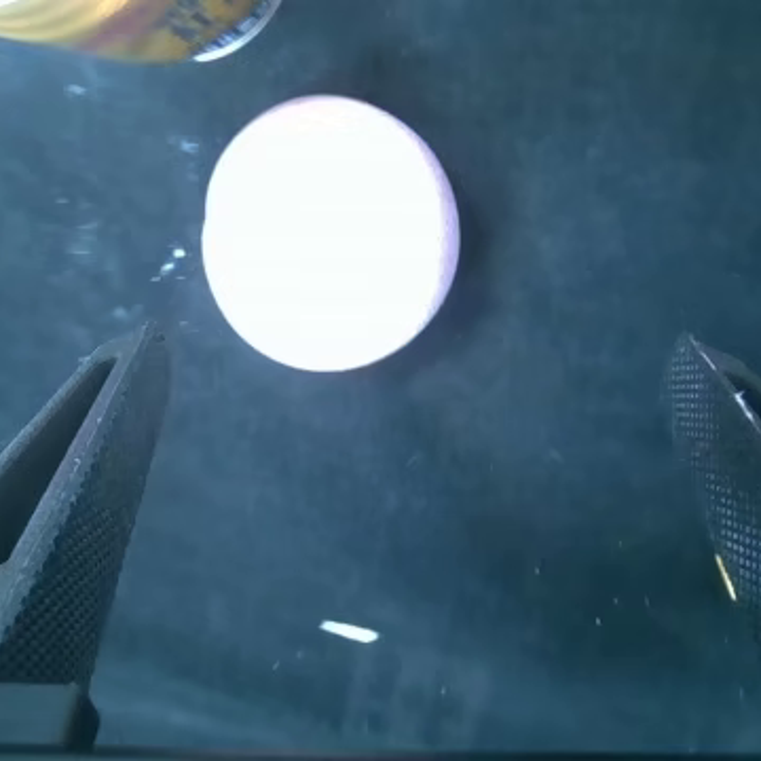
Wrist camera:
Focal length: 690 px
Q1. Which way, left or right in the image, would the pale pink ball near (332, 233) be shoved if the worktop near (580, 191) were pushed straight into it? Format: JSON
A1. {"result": "left"}

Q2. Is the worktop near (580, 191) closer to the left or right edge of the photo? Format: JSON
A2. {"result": "right"}

